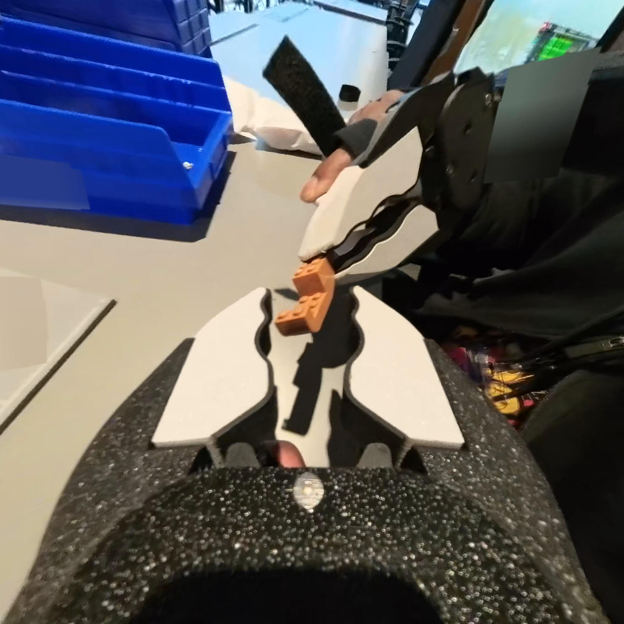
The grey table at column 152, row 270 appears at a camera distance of 25.5 cm.
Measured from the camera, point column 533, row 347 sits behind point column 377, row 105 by 4.1 cm.
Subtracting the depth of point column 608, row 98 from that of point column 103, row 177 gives 13.8 cm.
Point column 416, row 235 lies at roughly 17.3 cm from the camera.
